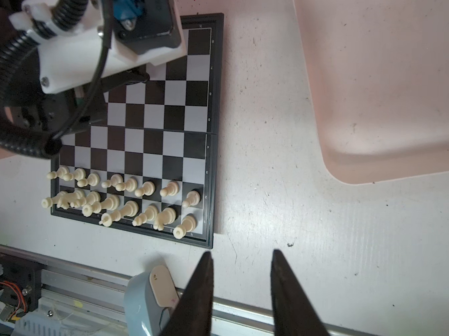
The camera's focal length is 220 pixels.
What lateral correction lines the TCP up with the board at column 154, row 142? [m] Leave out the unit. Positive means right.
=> -0.101
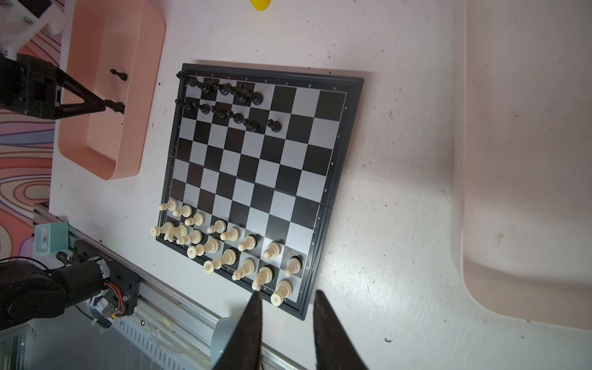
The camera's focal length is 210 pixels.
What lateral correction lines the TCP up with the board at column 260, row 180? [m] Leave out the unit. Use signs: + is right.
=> -0.028
